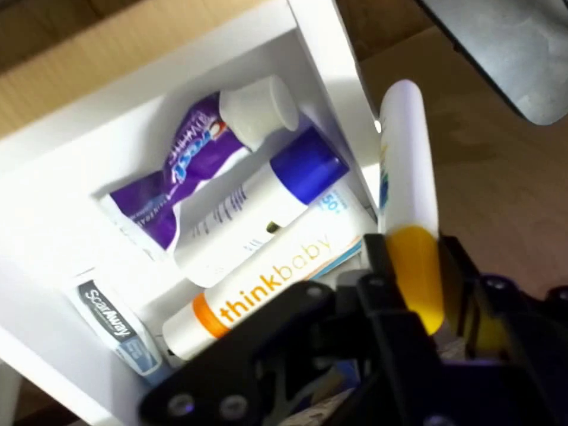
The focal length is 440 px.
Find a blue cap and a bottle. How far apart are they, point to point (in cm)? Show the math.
Blue cap: pixel (306, 165), depth ≈ 25.1 cm
Bottle: pixel (267, 202), depth ≈ 25.4 cm
Offset in the image plane ≈ 3.1 cm
Depth offset = 25.4 - 25.1 = 0.3 cm
Straight-line distance = √(offset in the image plane² + depth offset²) = √(3.1² + 0.3²) = 3.1 cm
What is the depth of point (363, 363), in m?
0.12
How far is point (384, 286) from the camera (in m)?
0.12
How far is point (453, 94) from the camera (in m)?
0.64
